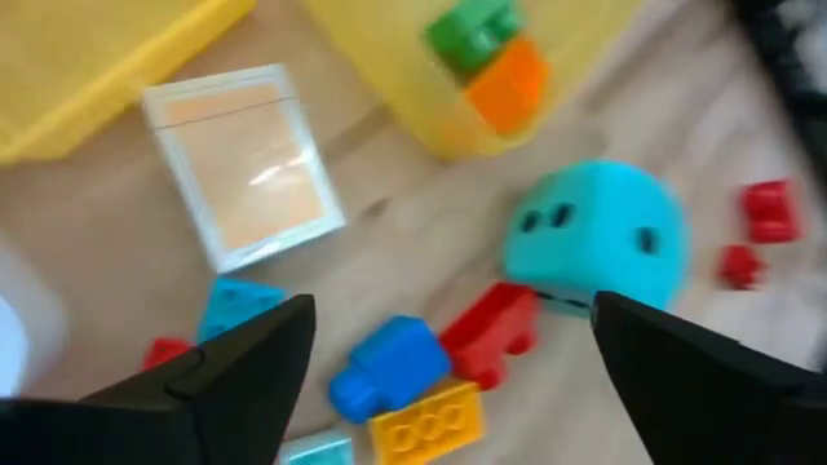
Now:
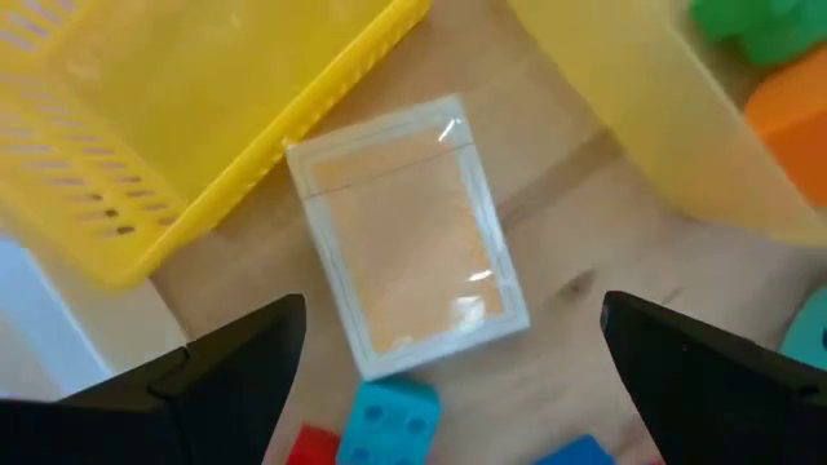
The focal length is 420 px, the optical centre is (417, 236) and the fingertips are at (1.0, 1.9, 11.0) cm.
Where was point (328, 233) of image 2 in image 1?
[182, 156]
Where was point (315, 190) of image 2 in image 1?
[167, 123]
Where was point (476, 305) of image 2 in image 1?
[304, 211]
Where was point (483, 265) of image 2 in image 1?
[308, 181]
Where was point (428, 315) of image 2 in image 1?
[268, 219]
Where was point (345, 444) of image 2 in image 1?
[204, 327]
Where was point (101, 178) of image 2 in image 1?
out of view
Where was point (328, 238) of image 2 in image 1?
[182, 160]
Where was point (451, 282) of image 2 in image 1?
[285, 195]
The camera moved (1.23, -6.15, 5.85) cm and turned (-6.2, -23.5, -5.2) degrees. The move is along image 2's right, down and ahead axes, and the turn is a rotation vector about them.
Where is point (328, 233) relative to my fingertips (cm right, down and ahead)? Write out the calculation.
In image 1: (182, 156)
Lens distortion: small
Without the rotation = (182, 156) rotated by (6.2, 23.5, 5.2) degrees = (381, 108)
Parallax in y = 108 − 233 = -125 px
Pixels from centre = 108 − 236 = -128 px
Depth = (focal length × move down − pixels from centre × move ahead) ÷ parallax = (420 × (-6.15) − (-128) × 5.85) ÷ (-125) = (-2583 − (-748.8)) ÷ (-125) = -1834.2 ÷ (-125) = 14.7 cm
Right of the camera = (x − centre x) × depth ÷ focal length = (328 − 417) × 14.7 ÷ 420 = -3.1 cm
Down from the camera = (y − centre y) × depth ÷ focal length = (233 − 236) × 14.7 ÷ 420 = -0.1 cm
From the fingertips = (right, down, depth) − fingertips = (-3.1, -0.1, 14.7) − (1.0, 1.9, 11.0) = (-4.1, -2.0, 3.7) cm
Would the fingertips close on that exact spot? no
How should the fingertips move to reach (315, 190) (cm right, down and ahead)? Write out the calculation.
In image 1: (167, 123)
Lens distortion: small
Without the rotation = (167, 123) rotated by (6.2, 23.5, 5.2) degrees = (370, 78)
Parallax in y = 78 − 190 = -112 px
Pixels from centre = 78 − 236 = -158 px
Depth = (focal length × move down − pixels from centre × move ahead) ÷ parallax = (420 × (-6.15) − (-158) × 5.85) ÷ (-112) = (-2583 − (-924.3)) ÷ (-112) = -1658.7 ÷ (-112) = 14.8 cm
Right of the camera = (x − centre x) × depth ÷ focal length = (315 − 417) × 14.8 ÷ 420 = -3.6 cm
Down from the camera = (y − centre y) × depth ÷ focal length = (190 − 236) × 14.8 ÷ 420 = -1.6 cm
From the fingertips = (right, down, depth) − fingertips = (-3.6, -1.6, 14.8) − (1.0, 1.9, 11.0) = (-4.6, -3.5, 3.8) cm
Would the fingertips close on that exact spot? no
